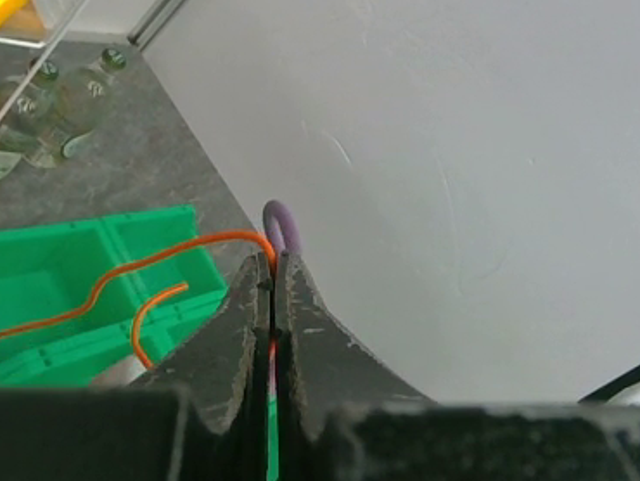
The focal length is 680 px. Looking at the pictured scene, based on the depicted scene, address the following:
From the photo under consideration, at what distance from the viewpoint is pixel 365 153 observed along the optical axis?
3.116 feet

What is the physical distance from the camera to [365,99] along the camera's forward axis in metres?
0.934

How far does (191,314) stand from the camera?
69.1 cm

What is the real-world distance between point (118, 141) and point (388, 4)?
40.5 centimetres

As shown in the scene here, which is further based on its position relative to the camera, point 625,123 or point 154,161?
point 154,161

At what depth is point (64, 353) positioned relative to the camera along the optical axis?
56.0 cm

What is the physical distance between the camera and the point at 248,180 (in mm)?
1044

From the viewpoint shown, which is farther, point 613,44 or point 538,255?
point 538,255

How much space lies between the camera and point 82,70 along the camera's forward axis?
0.687 meters

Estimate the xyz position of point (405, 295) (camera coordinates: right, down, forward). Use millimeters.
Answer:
(118, 74, 963)

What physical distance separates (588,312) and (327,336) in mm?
829

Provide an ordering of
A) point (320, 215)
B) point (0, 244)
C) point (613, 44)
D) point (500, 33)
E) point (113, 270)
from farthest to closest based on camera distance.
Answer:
point (320, 215) > point (500, 33) > point (613, 44) > point (113, 270) > point (0, 244)

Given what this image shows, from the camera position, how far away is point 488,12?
32.86 inches

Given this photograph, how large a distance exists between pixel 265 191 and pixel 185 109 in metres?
0.194

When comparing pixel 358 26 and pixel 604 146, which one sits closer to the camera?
pixel 604 146

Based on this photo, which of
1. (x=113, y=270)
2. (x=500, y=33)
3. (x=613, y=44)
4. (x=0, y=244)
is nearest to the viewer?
(x=0, y=244)

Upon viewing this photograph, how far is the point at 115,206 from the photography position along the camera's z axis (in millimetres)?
816

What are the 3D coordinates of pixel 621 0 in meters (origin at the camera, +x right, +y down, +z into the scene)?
(0.343, -0.272, 0.764)

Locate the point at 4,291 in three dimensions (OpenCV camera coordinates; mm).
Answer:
(-303, 49, 639)

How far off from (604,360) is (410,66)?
0.440m

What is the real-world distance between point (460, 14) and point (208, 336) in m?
0.834

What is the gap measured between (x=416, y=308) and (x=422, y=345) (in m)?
0.052

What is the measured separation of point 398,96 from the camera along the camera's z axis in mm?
910
